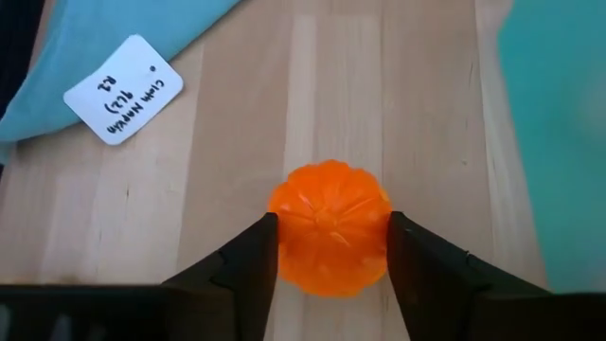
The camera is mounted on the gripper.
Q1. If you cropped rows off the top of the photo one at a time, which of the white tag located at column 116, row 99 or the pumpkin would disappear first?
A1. the white tag

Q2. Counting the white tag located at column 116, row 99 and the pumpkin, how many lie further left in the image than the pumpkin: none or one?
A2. one

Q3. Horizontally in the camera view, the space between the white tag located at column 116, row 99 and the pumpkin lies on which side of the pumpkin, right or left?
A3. left

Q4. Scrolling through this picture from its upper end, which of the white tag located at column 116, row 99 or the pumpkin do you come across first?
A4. the white tag

